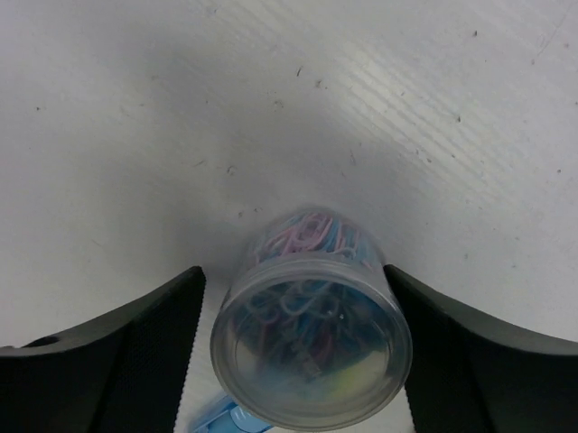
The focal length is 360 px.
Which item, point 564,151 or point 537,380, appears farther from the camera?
point 564,151

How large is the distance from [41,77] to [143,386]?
0.376 feet

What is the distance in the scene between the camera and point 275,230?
0.140 meters

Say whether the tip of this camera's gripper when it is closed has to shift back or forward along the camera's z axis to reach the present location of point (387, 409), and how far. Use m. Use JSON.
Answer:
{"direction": "forward", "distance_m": 0.027}

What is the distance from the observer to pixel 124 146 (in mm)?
135

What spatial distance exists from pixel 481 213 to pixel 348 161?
0.057m

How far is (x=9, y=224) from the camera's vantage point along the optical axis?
5.83 inches

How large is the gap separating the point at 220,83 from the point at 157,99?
24 millimetres

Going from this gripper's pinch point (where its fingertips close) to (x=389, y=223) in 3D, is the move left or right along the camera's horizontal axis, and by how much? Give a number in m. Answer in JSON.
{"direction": "right", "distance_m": 0.039}

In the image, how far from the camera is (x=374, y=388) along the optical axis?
0.371 ft

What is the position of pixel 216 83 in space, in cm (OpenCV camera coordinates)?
(-2.8, -4.9, 12.6)

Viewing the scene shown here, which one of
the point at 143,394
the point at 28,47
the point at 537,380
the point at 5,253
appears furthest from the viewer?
the point at 5,253

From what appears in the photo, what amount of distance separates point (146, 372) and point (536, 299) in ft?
0.509

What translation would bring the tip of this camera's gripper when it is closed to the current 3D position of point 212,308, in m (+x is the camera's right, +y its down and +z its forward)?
(-0.036, 0.021, 0.010)

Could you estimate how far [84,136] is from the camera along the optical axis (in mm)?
134

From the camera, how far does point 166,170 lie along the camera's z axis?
0.451 feet

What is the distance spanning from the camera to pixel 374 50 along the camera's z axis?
120 millimetres

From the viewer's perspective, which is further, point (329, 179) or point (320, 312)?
point (329, 179)

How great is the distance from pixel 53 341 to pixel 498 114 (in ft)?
0.487

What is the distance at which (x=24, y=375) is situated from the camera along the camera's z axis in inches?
2.03

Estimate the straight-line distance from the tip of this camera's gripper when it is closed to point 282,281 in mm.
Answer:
46

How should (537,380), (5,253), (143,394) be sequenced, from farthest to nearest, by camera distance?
(5,253) → (143,394) → (537,380)

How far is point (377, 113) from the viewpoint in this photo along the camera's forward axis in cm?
12.7

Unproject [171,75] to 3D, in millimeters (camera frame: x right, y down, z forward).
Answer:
(-44, -52, 125)

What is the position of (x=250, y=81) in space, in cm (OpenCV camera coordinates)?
(-1.6, -5.0, 12.5)

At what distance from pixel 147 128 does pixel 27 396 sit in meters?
0.101

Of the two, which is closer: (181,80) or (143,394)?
(143,394)
